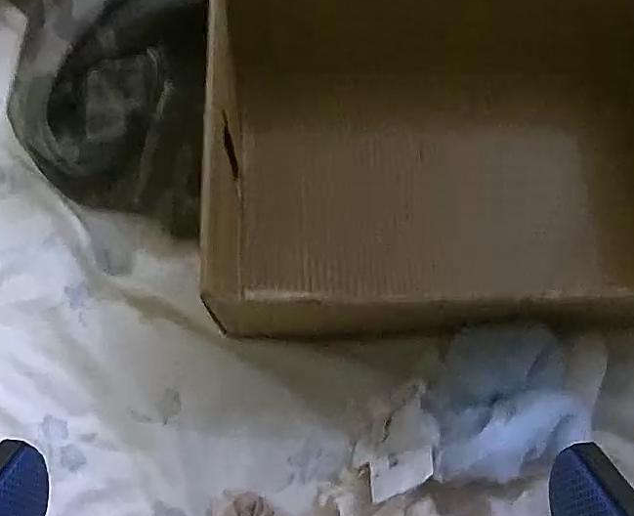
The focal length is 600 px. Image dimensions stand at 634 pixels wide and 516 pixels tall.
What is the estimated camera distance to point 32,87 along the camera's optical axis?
32.2 cm

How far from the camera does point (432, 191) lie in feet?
1.15

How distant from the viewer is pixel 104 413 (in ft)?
0.92

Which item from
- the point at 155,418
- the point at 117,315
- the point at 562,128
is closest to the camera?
the point at 155,418

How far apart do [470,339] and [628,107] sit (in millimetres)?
229

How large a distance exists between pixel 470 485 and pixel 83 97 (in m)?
0.31

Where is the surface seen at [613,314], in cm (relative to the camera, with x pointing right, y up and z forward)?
(14.6, -2.7, 26.9)

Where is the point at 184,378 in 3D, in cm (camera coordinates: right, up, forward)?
(-6.6, -6.0, 29.2)

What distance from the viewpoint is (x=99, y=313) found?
12.13 inches

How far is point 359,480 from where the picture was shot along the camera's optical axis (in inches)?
10.12

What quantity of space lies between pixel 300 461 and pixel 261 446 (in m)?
0.02

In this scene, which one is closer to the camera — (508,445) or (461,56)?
(508,445)

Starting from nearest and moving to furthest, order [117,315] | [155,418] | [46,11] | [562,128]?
1. [155,418]
2. [117,315]
3. [562,128]
4. [46,11]

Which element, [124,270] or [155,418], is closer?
[155,418]

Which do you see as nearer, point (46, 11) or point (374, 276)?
point (374, 276)

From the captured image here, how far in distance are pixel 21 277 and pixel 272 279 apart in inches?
5.81

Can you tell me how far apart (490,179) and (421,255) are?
2.73 inches

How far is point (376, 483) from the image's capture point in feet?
0.80

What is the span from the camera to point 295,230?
0.34 meters

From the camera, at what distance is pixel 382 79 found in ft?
1.23

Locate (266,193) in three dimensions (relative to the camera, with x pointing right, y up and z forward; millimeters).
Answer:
(-29, 38, 346)

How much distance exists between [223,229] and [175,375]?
81mm

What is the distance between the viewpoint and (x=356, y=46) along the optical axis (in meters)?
0.36
